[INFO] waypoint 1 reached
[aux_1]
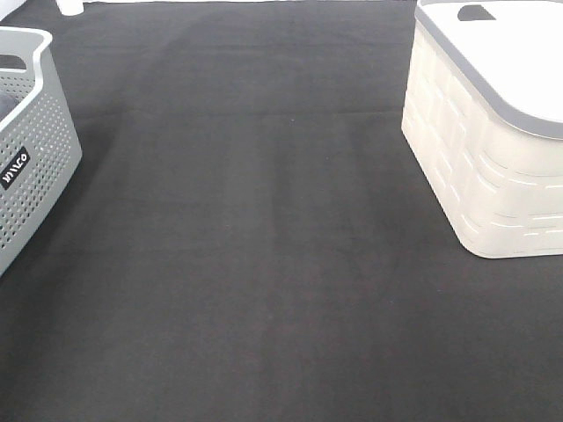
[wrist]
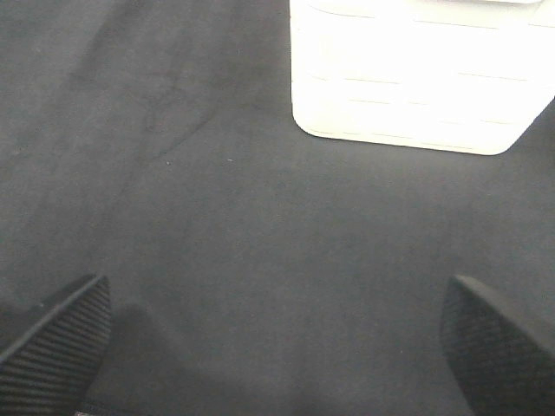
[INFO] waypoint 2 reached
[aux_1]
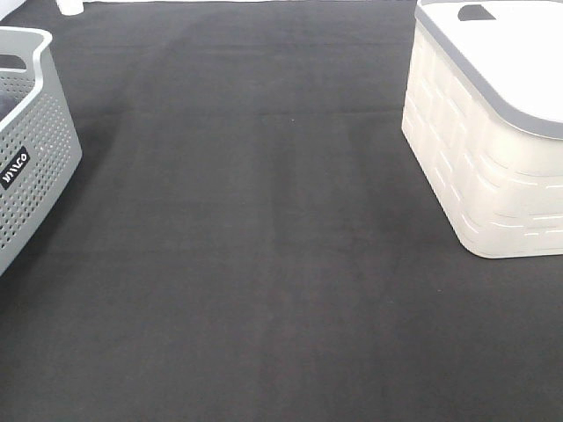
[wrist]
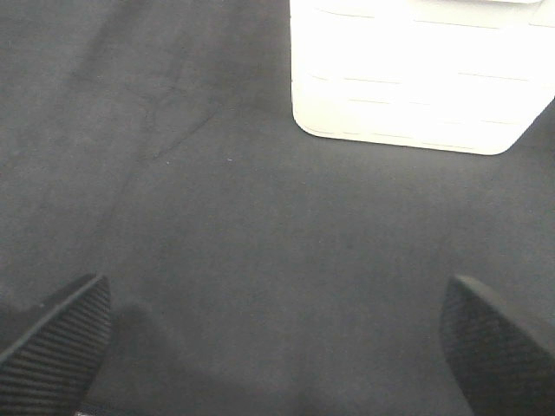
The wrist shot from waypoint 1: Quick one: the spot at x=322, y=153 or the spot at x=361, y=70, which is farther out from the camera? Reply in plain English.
Comparing the spot at x=361, y=70 with the spot at x=322, y=153, the object at greater depth is the spot at x=322, y=153.

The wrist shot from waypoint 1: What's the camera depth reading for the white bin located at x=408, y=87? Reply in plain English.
The white bin located at x=408, y=87 has a depth from the camera of 349 mm.

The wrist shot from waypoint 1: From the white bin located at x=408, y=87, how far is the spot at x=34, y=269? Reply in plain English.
The real-world distance between the white bin located at x=408, y=87 and the spot at x=34, y=269 is approximately 322 mm.

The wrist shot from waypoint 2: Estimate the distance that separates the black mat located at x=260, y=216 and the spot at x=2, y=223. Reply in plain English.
The black mat located at x=260, y=216 and the spot at x=2, y=223 are 205 mm apart.

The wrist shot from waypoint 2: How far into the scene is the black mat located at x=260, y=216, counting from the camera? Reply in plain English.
The black mat located at x=260, y=216 lies at roughly 366 mm from the camera.

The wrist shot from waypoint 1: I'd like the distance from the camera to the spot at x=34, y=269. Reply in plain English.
By my estimate, the spot at x=34, y=269 is 330 mm from the camera.

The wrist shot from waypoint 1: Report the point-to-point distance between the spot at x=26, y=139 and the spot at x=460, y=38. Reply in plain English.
As the crow flies, the spot at x=26, y=139 to the spot at x=460, y=38 is 365 mm.

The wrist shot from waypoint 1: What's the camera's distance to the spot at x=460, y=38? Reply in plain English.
The photo places the spot at x=460, y=38 at a depth of 304 mm.

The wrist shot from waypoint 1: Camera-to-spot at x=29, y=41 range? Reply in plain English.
Looking through the camera, the spot at x=29, y=41 is about 457 mm away.

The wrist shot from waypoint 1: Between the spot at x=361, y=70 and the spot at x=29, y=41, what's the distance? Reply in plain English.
A straight line from the spot at x=361, y=70 to the spot at x=29, y=41 would be 350 mm long.

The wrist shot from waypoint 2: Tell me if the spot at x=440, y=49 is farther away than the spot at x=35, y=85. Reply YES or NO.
NO

